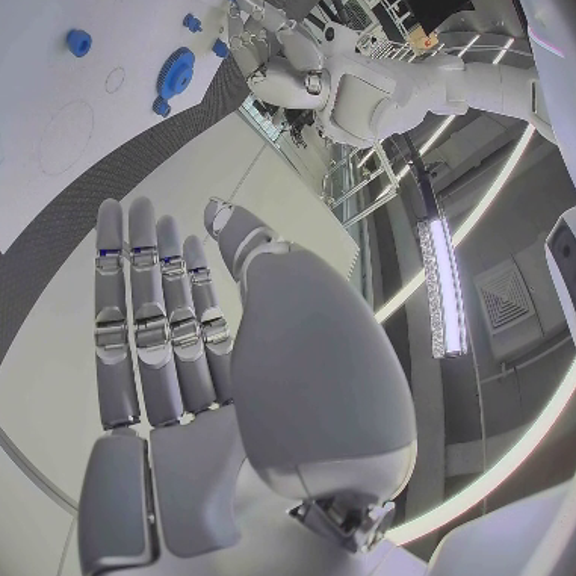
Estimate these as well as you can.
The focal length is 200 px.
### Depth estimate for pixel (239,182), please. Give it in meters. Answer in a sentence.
Pixel (239,182) appears at a camera distance of 1.33 m.

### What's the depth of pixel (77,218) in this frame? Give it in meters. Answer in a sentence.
The depth of pixel (77,218) is 0.18 m.

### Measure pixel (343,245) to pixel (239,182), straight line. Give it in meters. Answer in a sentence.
A straight line from pixel (343,245) to pixel (239,182) would be 1.05 m long.

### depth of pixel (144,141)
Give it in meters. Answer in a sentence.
The distance between the lens and pixel (144,141) is 0.24 m.

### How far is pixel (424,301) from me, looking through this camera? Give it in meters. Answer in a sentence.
Relative to the camera, pixel (424,301) sits at a depth of 2.26 m.

